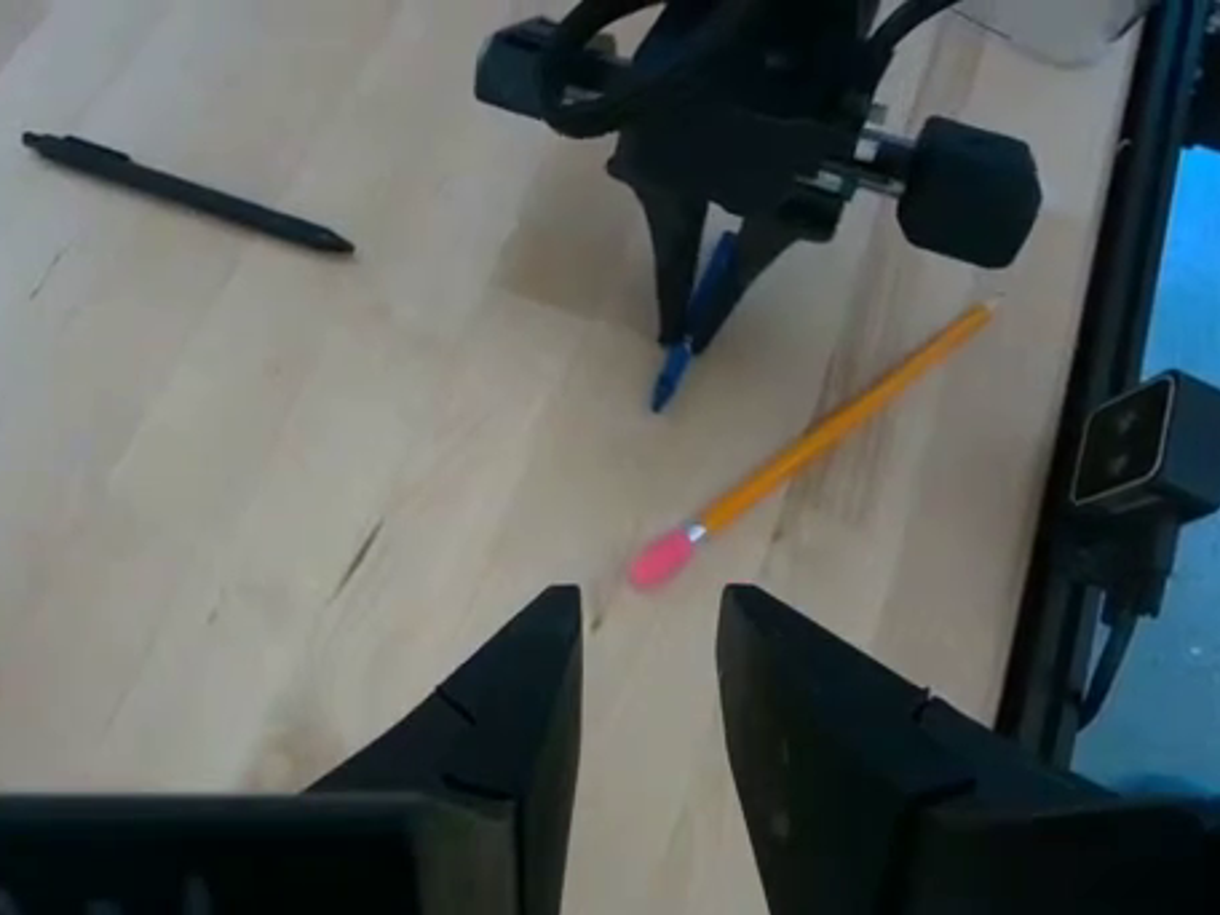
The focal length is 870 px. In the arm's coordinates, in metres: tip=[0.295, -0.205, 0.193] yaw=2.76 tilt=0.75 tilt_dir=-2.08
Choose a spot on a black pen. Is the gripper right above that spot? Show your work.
Black pen: at (70, 151)
Spot straight below the gripper: (530, 767)
Gap right in the image ≈ -0.197 m
Gap up in the image ≈ 0.240 m
Image right, in the arm's axes = (cos(yaw), sin(yaw)) = (cos(2.76), sin(2.76)) = (-0.928, 0.372)
Image up, in the arm's axes = (-sin(yaw), cos(yaw)) = (-0.372, -0.928)
Move = gap right × image right + gap up × image up = -0.197 × (-0.928, 0.372) + 0.240 × (-0.372, -0.928) = (0.094, -0.296) m
New position = tip + move = (0.295, -0.205) + (0.094, -0.296) = (0.389, -0.501) m
Length of the move = √(0.094² + (-0.296)²) = 0.311 m
Lined up (within 0.02 m)? 0.311 ≥ 0.02, so no
